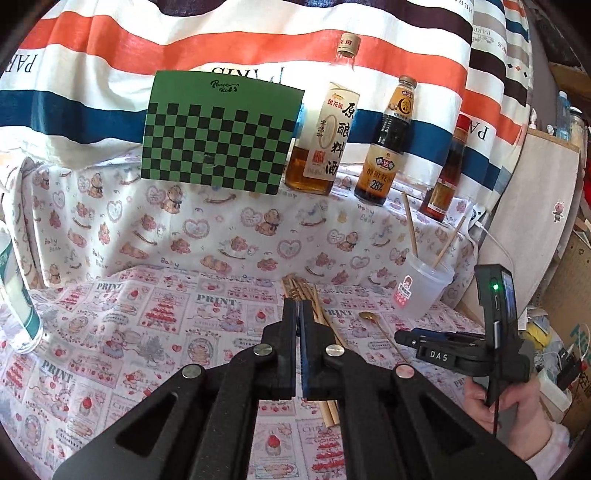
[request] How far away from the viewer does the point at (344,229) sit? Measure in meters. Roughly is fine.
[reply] 0.33
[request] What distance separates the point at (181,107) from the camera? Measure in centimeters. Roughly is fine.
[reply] 19
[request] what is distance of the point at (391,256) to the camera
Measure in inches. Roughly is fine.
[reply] 15
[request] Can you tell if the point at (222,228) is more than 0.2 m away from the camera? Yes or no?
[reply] Yes
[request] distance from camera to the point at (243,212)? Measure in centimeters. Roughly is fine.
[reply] 28
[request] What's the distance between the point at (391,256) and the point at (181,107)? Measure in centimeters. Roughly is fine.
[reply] 39
